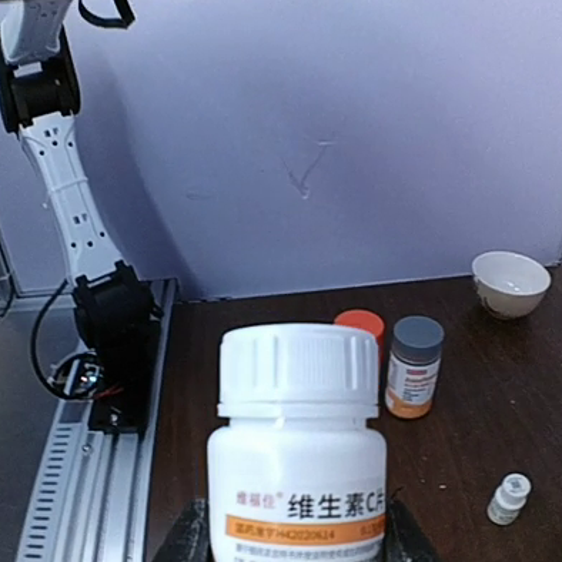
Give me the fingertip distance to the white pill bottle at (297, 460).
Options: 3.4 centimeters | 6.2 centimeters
3.4 centimeters
